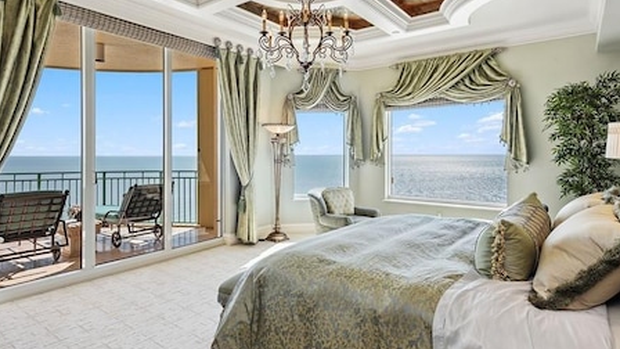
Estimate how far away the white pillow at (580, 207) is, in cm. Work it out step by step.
Opposite edges: (551, 221), (603, 194)
Actual span: about 31.7 cm
Apparent span = sqrt((603 - 551)^2 + (221 - 194)^2) = 59 px
Focal length: about 380 px
Depth = focal length * actual span / apparent span = 380 * 31.7 / 59 = 204.2 cm
